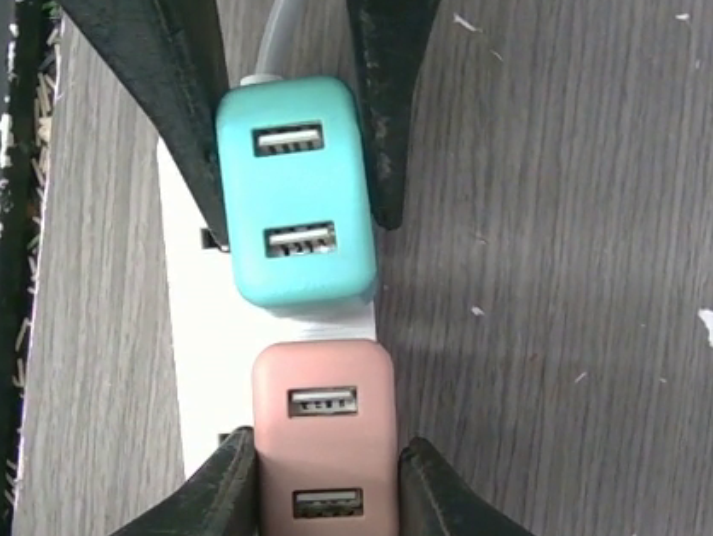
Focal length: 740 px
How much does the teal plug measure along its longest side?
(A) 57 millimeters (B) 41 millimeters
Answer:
B
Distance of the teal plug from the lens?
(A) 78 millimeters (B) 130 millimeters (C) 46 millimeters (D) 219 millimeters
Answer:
B
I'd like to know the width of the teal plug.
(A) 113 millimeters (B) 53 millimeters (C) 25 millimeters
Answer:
C
